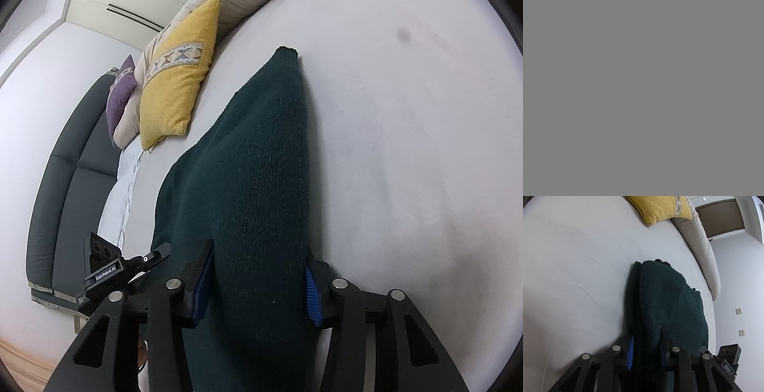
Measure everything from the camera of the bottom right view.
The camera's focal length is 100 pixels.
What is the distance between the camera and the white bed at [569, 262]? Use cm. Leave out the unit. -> 7.4
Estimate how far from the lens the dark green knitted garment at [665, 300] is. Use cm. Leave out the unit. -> 13.1
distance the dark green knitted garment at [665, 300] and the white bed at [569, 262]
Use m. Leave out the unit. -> 0.119
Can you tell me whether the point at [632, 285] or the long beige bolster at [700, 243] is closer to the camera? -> point at [632, 285]
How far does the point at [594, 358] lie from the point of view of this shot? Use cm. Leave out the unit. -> 6.1
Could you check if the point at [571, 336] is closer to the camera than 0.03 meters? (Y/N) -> N
